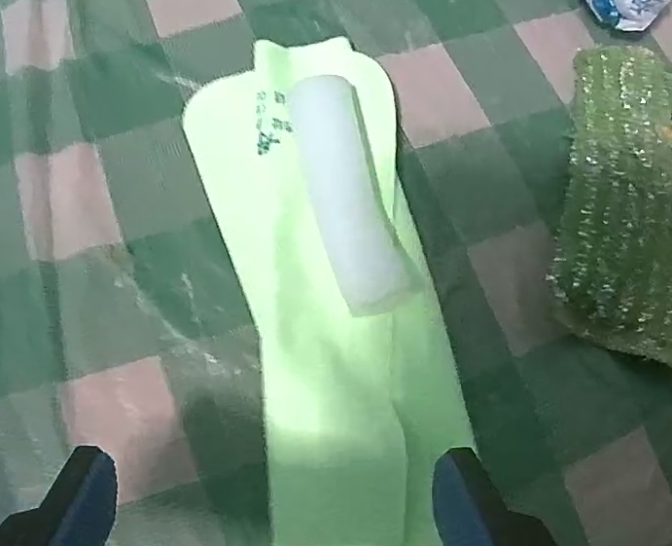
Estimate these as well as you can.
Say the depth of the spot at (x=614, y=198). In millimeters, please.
164 mm
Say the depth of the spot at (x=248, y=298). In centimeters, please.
16.0 cm
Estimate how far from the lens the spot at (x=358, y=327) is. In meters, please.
0.158 m
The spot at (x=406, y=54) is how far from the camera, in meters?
0.191 m
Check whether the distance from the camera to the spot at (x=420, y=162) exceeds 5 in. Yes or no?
Yes
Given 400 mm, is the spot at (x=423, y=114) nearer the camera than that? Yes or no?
Yes
